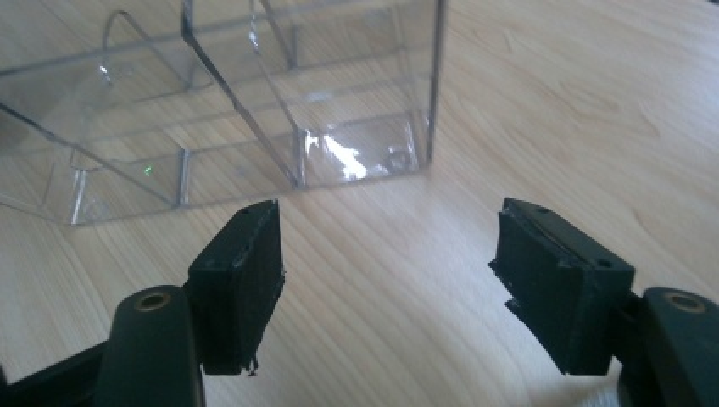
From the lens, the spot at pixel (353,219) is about 214 mm away.
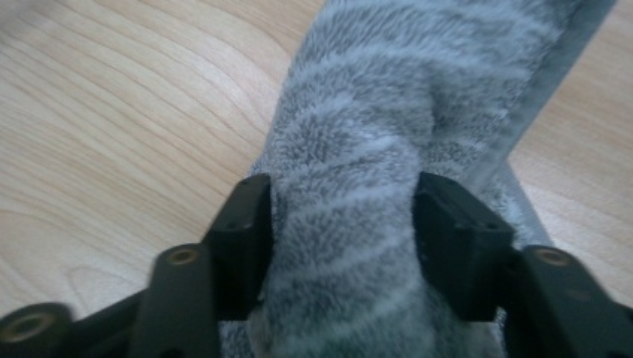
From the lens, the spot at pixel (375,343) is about 72 mm away.
